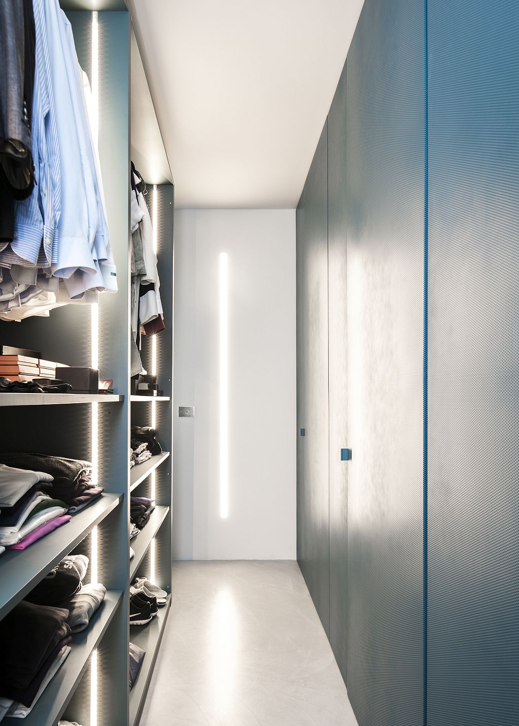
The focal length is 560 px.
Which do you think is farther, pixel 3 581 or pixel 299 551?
pixel 299 551

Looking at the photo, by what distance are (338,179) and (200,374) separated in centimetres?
209

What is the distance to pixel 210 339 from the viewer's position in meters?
4.17

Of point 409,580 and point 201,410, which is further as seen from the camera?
point 201,410

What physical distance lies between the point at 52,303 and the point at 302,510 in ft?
9.05

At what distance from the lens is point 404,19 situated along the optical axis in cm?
148

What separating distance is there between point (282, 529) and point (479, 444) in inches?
130

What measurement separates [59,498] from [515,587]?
1.13 metres

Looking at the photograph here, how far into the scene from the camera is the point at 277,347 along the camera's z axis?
4199 mm

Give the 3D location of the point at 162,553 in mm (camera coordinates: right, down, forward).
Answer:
(-559, 1103, 3214)

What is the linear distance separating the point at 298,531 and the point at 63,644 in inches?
111

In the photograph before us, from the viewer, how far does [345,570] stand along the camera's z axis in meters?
2.22

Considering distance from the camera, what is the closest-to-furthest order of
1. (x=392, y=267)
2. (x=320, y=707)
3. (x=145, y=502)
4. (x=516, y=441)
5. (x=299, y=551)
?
1. (x=516, y=441)
2. (x=392, y=267)
3. (x=320, y=707)
4. (x=145, y=502)
5. (x=299, y=551)

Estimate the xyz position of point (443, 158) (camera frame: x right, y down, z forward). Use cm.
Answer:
(39, -43, 120)

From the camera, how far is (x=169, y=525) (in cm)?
323

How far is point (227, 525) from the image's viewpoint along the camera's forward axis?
4.11 meters

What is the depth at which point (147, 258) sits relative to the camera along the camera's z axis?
263cm

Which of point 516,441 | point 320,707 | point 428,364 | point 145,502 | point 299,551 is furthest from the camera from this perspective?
point 299,551

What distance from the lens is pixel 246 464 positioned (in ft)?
13.6

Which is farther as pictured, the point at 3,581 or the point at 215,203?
the point at 215,203

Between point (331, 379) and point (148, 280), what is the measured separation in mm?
977

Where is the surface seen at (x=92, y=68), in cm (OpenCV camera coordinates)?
(-53, -94, 181)

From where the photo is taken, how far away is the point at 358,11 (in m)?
2.04
